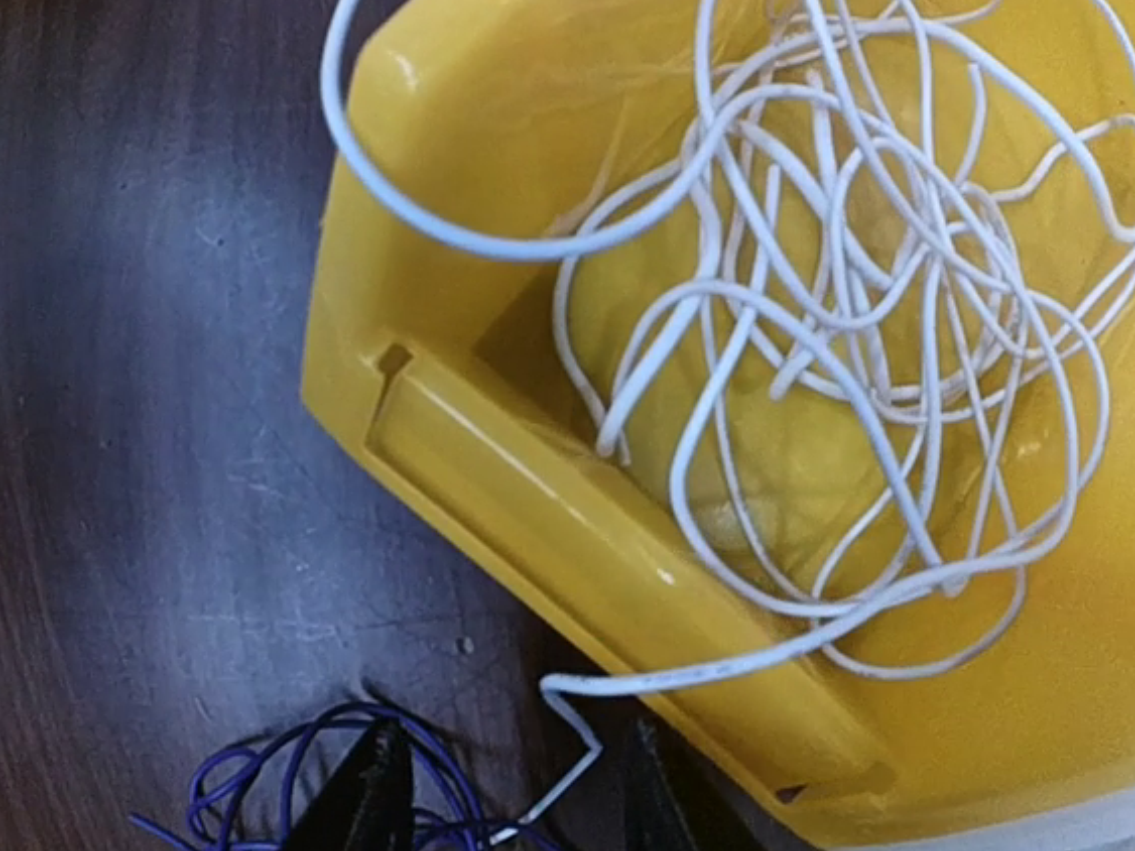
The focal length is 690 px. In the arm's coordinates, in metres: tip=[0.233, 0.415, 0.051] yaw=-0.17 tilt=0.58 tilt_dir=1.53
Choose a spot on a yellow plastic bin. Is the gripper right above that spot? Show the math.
Yellow plastic bin: pixel (525, 87)
Where the gripper would land: (532, 690)
Error right in the image: about 0.006 m
Error up in the image: about 0.086 m
Image right, in the arm's axes = (cos(yaw), sin(yaw)) = (cos(-0.17), sin(-0.17)) = (0.986, -0.169)
Image up, in the arm's axes = (-sin(yaw), cos(yaw)) = (0.169, 0.986)
Move = error right * image right + error up * image up = 0.006 * (0.986, -0.169) + 0.086 * (0.169, 0.986) = (0.020, 0.084) m
Goal = tip + move = (0.233, 0.415) + (0.020, 0.084) = (0.253, 0.499) m
Distance to move = sqrt(0.020^2 + 0.084^2) = 0.086 m
Lined up (within 0.02 m)? 0.086 >= 0.02, so no
